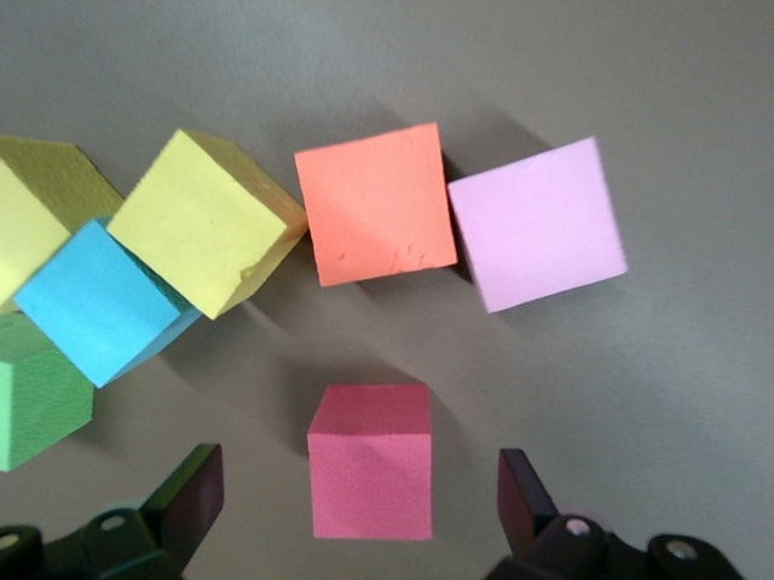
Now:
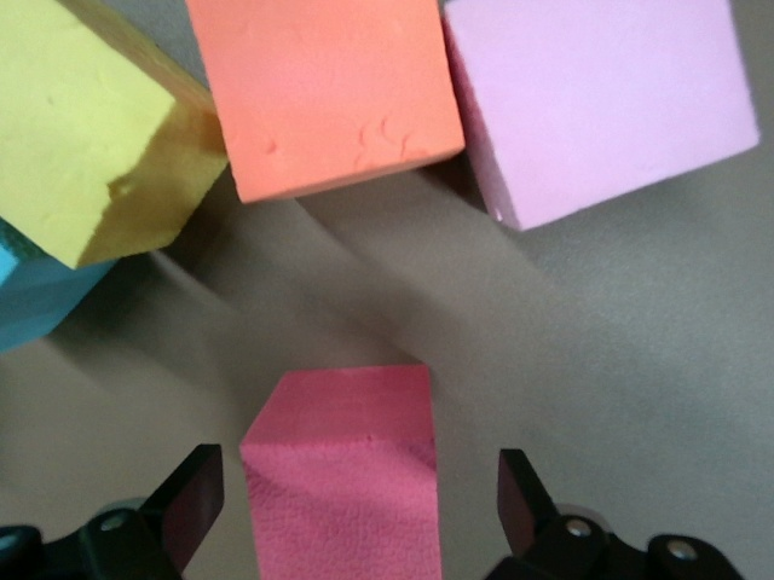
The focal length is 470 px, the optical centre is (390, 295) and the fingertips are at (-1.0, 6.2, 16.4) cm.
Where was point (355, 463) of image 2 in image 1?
[380, 449]
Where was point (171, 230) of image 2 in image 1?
[257, 286]
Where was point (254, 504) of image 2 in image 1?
[313, 472]
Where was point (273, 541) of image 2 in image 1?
[324, 497]
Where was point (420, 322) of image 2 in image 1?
[423, 356]
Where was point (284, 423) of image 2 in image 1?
[333, 420]
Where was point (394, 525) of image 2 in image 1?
[402, 489]
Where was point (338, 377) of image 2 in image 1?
[365, 391]
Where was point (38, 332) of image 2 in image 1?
[157, 351]
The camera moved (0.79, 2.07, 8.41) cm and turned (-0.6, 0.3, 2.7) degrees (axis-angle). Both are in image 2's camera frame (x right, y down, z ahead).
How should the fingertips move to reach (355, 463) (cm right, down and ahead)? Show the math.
Match in image 1: (380, 449)
Lens distortion: small
With the camera's turn undone = (380, 449) rotated by (0.6, -0.3, -2.7) degrees = (385, 444)
Disparity in x = 385 - 355 = 30 px
Pixels from centre = 385 - 390 = -5 px
Depth = (focal length * move right - pixels from centre * move ahead) / disparity = (470 * 0.79 - (-5) * 8.41) / 30 = (371.3 - (-42.05)) / 30 = 413.35 / 30 = 13.8 cm
Right of the camera = (x - centre x) * depth / focal length = (355 - 390) * 13.8 / 470 = -1.0 cm
Down from the camera = (y - centre y) * depth / focal length = (463 - 295) * 13.8 / 470 = 4.9 cm
From the fingertips = (right, down, depth) - fingertips = (-1.0, 4.9, 13.8) - (-1.0, 6.2, 16.4) = (0.0, -1.3, -2.6) cm
Would the fingertips close on that exact spot? maybe
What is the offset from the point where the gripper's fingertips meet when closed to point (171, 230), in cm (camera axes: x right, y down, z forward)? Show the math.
Match in image 1: (257, 286)
Lens distortion: small
With the camera's turn undone = (257, 286) rotated by (0.6, -0.3, -2.7) degrees = (254, 287)
Disparity in x = 254 - 171 = 83 px
Pixels from centre = 254 - 390 = -136 px
Depth = (focal length * move right - pixels from centre * move ahead) / disparity = (470 * 0.79 - (-136) * 8.41) / 83 = (371.3 - (-1143.76)) / 83 = 1515.06 / 83 = 18.3 cm
Right of the camera = (x - centre x) * depth / focal length = (171 - 390) * 18.3 / 470 = -8.5 cm
Down from the camera = (y - centre y) * depth / focal length = (230 - 295) * 18.3 / 470 = -2.5 cm
From the fingertips = (right, down, depth) - fingertips = (-8.5, -2.5, 18.3) - (-1.0, 6.2, 16.4) = (-7.5, -8.7, 1.9) cm
Would the fingertips close on that exact spot? no
